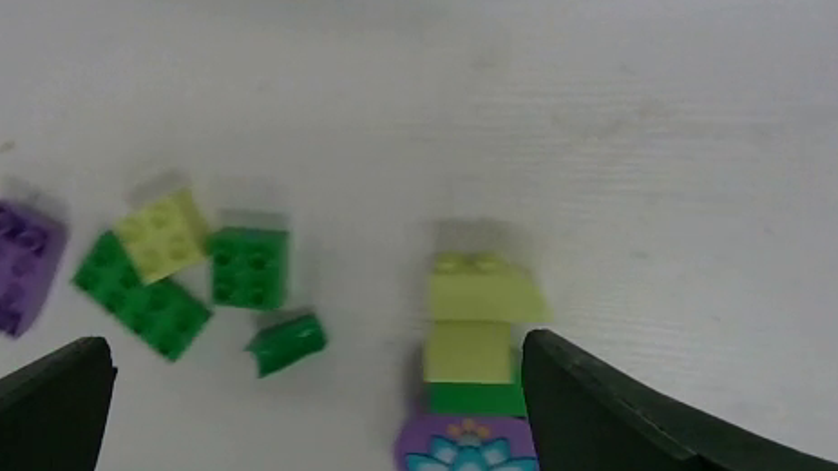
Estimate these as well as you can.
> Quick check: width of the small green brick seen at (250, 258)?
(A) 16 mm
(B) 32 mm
B
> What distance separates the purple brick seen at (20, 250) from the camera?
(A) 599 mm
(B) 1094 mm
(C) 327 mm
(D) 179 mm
C
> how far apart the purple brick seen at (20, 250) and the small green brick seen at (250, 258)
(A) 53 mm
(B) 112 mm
B
